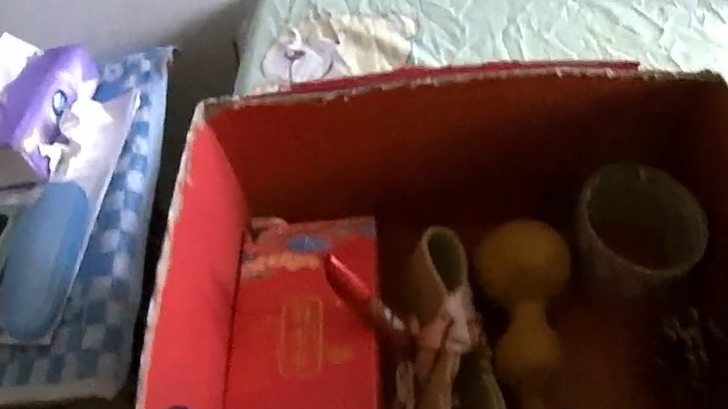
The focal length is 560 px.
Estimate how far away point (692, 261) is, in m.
0.279
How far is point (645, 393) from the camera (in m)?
0.289
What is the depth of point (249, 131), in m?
0.293
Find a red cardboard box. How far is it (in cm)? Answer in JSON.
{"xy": [302, 374], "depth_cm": 28.1}
